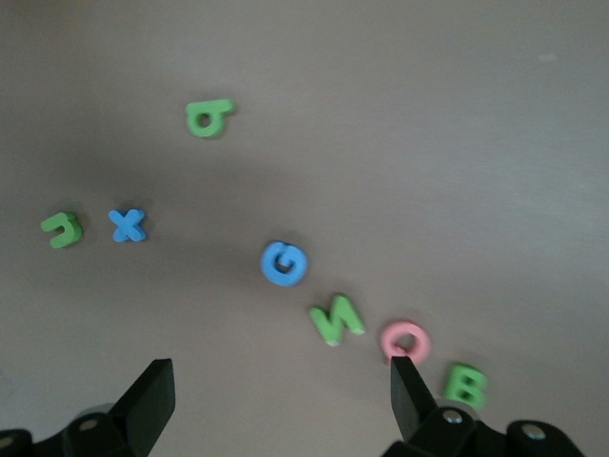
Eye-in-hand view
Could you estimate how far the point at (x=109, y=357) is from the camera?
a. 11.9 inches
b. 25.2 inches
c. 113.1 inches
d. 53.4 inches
a
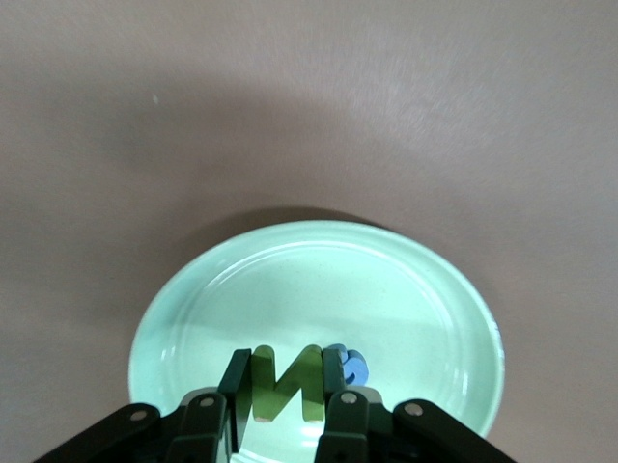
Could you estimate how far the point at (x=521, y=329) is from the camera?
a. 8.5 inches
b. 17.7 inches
a
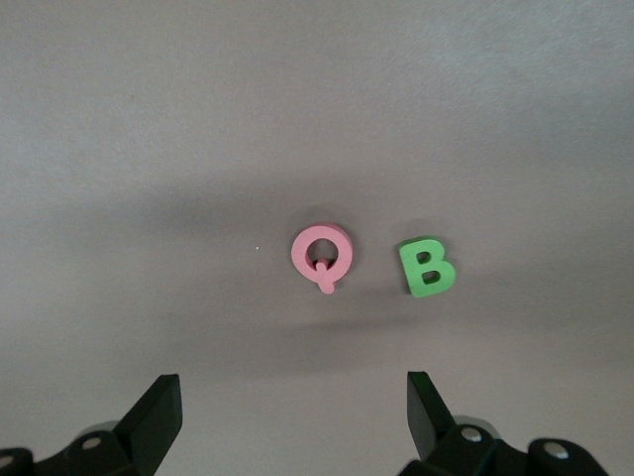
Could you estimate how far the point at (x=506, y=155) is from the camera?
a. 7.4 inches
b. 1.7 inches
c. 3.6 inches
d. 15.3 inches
a
